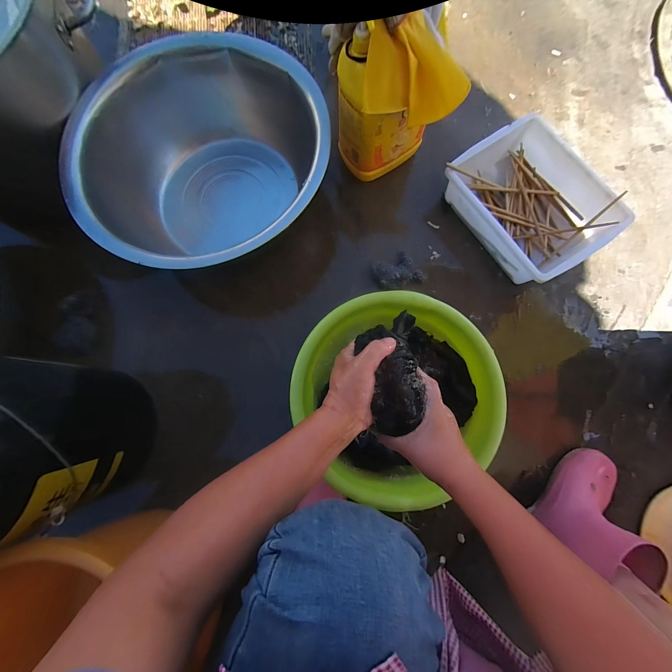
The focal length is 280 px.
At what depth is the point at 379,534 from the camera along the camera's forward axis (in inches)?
8.63

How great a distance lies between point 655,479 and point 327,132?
0.961 meters

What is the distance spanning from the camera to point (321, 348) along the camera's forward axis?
20.21 inches

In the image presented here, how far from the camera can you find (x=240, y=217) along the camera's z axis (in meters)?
0.715

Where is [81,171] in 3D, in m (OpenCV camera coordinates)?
(-0.505, -0.326, 0.559)

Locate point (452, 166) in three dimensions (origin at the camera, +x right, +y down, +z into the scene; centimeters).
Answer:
(25.0, -36.5, 60.6)

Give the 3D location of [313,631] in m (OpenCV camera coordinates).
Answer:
(-0.014, 0.183, 0.175)

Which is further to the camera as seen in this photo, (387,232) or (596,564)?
(387,232)

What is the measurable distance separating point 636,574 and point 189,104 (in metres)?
1.203

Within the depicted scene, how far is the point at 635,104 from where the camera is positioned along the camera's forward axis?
723 millimetres

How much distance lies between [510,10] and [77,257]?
4.496ft

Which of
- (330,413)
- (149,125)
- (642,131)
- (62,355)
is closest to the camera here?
(330,413)

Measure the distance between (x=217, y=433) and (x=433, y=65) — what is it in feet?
2.678

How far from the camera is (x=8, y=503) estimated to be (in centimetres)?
33.3

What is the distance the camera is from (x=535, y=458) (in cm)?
59.1

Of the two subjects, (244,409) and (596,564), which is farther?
(244,409)

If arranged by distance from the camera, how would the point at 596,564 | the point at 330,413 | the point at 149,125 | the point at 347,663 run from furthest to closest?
the point at 149,125 → the point at 596,564 → the point at 330,413 → the point at 347,663

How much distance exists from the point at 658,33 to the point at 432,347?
1080mm

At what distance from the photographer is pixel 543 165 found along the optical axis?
0.667 metres

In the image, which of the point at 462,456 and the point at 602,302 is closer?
the point at 462,456

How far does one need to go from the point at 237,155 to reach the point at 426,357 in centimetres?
68.8

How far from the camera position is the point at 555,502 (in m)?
0.524

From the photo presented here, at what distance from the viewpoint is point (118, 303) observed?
2.620ft
